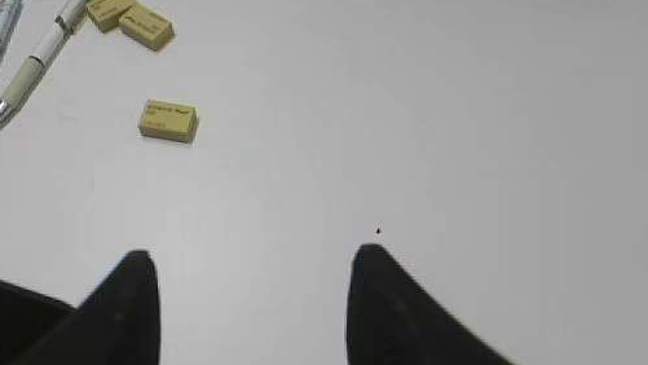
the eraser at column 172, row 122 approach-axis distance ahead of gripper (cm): 25.3
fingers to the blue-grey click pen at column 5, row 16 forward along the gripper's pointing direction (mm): 333
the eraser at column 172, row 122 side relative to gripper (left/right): left
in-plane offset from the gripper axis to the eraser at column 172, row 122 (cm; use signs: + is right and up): [-4.5, -5.8]
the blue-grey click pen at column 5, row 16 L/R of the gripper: left
